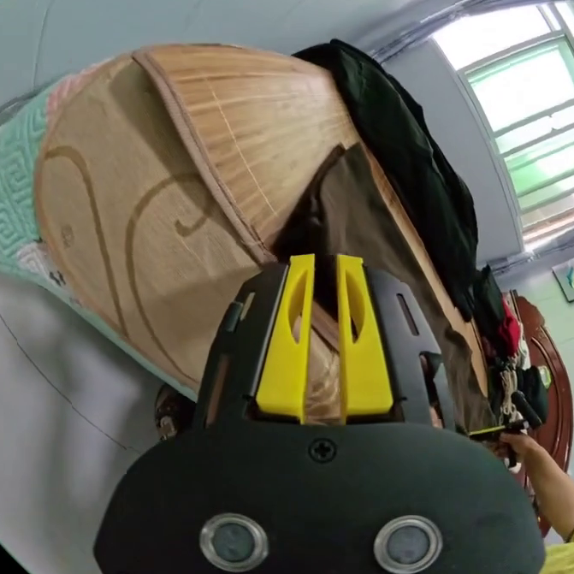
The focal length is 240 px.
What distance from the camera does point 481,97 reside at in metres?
1.449

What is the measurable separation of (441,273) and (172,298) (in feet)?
3.056

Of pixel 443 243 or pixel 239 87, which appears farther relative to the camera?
pixel 443 243

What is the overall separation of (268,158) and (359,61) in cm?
61.6

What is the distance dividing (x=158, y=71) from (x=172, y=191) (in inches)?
4.52

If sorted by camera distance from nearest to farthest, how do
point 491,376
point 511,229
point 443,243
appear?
1. point 443,243
2. point 491,376
3. point 511,229

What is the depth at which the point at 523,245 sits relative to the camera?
215.8 cm

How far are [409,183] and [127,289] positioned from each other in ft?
2.606

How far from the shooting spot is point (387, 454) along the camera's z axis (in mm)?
47

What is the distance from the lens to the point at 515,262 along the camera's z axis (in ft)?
7.559

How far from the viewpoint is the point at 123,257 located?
0.710 feet

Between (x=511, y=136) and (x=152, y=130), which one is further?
(x=511, y=136)

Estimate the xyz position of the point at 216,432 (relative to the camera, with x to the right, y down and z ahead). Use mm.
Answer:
(-19, 37, 55)

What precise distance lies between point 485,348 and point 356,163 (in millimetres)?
1956

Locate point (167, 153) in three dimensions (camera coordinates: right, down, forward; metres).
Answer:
(-0.115, -0.119, 0.188)

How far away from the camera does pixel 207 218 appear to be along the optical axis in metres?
0.215

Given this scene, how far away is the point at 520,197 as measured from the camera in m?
1.933

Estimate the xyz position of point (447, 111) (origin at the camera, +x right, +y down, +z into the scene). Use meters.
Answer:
(1.619, -1.793, 1.682)

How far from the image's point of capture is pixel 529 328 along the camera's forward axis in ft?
6.073

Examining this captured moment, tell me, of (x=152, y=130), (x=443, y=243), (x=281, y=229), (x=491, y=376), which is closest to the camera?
(x=152, y=130)

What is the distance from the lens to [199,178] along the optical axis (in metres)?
0.201

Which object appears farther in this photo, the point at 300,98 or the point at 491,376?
the point at 491,376

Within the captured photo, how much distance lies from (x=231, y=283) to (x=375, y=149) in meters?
0.634
